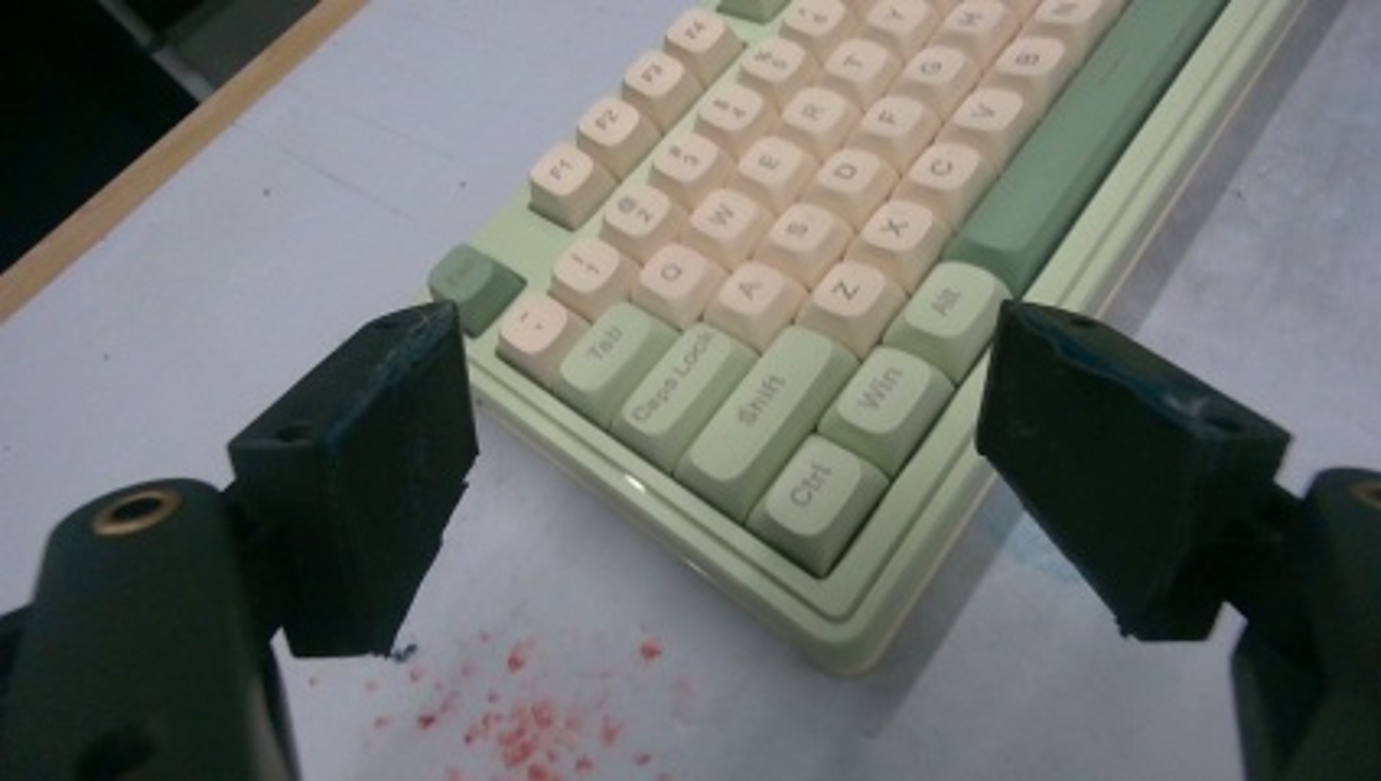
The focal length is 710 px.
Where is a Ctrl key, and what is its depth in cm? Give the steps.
Position in the image: (825, 489)
Edges: (785, 551), (850, 453)
Apparent span = √((850 - 785)² + (551 - 453)²) = 118 px
Physical span ≈ 2.1 cm
Distance from the camera = focal length × physical span / apparent span = 710 × 2.1 / 118 = 12.6 cm
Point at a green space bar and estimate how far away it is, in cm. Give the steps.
Position in the image: (1027, 209)
Edges: (1053, 104), (1118, 153)
Apparent span = √((1118 - 1053)² + (153 - 104)²) = 81 px
Physical span ≈ 1.8 cm
Distance from the camera = focal length × physical span / apparent span = 710 × 1.8 / 81 = 15.8 cm
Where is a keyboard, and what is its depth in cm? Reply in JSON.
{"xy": [854, 167], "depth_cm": 16.3}
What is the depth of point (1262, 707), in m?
0.064
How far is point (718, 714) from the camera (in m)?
0.142
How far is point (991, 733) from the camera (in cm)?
12.7
